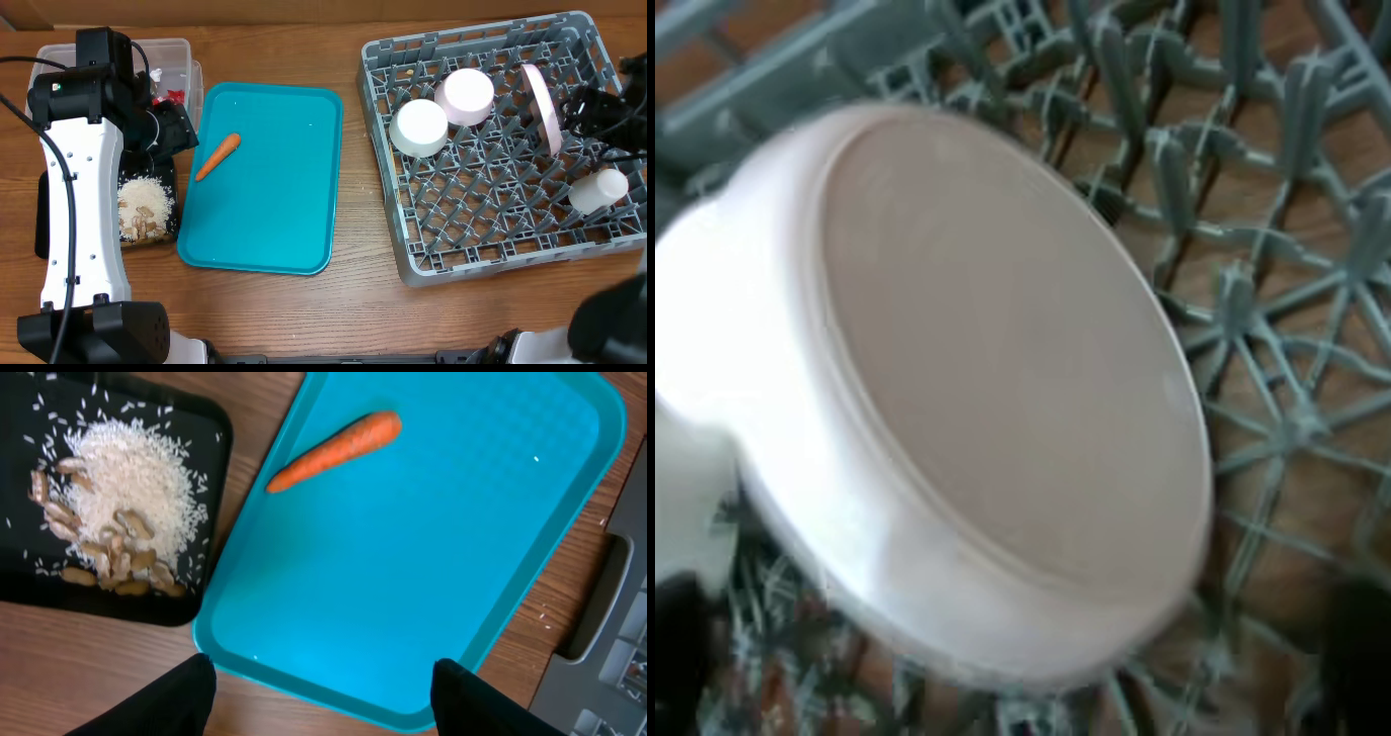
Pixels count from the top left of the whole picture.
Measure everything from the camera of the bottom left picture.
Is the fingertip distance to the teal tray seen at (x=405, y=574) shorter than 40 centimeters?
Yep
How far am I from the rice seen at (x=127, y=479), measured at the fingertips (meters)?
0.26 meters
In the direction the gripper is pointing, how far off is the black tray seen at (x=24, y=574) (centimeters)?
17 centimeters
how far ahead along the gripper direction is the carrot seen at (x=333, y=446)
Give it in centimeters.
22 centimeters
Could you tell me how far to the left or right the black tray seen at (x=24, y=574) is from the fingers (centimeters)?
Left by 26 centimeters
